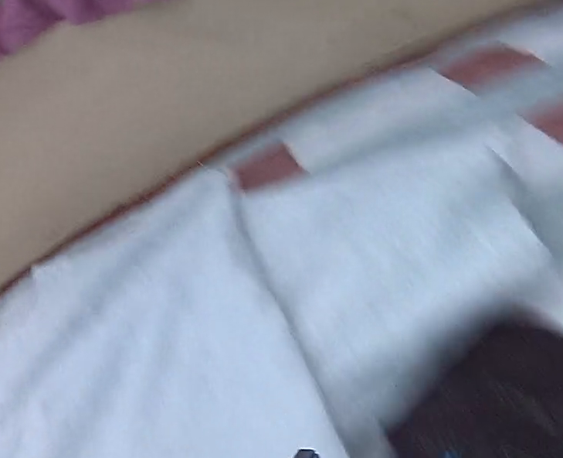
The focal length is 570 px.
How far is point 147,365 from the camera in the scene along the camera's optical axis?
0.294 m

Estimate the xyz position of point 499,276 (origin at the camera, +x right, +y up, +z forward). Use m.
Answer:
(0.093, -0.019, 0.235)

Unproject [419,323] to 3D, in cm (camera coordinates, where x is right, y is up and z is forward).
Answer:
(5.7, -3.9, 23.3)

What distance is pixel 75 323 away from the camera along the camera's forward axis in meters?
0.360

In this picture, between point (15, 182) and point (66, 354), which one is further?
point (15, 182)

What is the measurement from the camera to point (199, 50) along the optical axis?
441 millimetres

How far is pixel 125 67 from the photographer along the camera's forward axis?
0.431 metres

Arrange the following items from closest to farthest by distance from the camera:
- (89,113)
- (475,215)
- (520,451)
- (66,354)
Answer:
(520,451) → (475,215) → (66,354) → (89,113)

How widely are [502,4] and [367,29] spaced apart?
0.450 feet

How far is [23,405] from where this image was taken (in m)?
0.324

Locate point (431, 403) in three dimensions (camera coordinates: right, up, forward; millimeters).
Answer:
(58, -68, 213)

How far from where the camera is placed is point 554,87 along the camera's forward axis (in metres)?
0.353

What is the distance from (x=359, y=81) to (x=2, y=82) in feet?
0.946

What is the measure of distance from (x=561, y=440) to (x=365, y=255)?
127mm

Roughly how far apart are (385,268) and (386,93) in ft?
0.702

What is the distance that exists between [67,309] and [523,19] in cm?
43.8

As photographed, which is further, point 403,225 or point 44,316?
point 44,316

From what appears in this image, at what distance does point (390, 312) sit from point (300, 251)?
0.238 feet

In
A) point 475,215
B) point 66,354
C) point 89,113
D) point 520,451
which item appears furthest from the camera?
point 89,113

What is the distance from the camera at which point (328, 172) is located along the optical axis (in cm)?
36.4

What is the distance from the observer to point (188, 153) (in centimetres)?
47.9

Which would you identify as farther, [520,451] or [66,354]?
[66,354]

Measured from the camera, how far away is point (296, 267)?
291 millimetres
